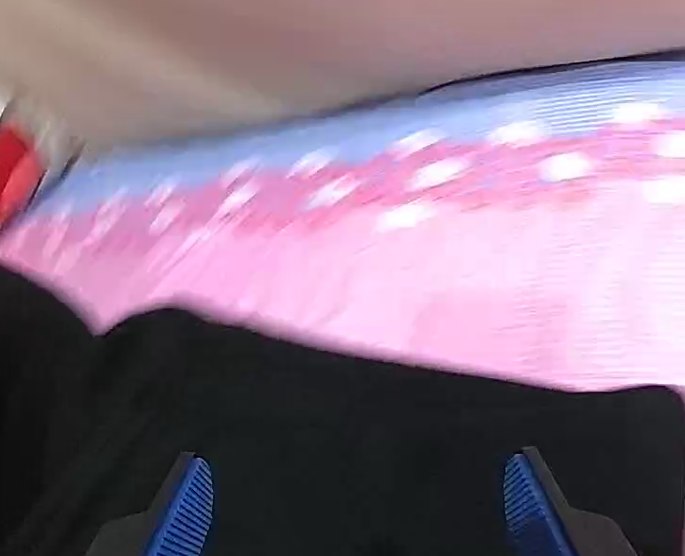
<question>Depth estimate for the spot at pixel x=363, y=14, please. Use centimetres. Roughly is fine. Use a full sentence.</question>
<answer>From the viewpoint of this photo, the spot at pixel x=363, y=14 is 47cm away.</answer>
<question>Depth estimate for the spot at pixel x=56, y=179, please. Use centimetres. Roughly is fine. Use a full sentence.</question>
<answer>Along the camera's viewing axis, the spot at pixel x=56, y=179 is 83cm out.</answer>
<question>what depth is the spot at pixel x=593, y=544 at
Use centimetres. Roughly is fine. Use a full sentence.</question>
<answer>The spot at pixel x=593, y=544 lies at roughly 8cm from the camera.</answer>
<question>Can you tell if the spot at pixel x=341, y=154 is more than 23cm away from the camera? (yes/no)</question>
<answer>Yes.</answer>
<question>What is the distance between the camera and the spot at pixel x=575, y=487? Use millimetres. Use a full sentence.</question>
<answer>The range from the camera to the spot at pixel x=575, y=487 is 206mm.</answer>
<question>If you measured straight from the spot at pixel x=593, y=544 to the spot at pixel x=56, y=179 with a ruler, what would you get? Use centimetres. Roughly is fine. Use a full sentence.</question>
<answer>The direct distance between the spot at pixel x=593, y=544 and the spot at pixel x=56, y=179 works out to 91cm.</answer>
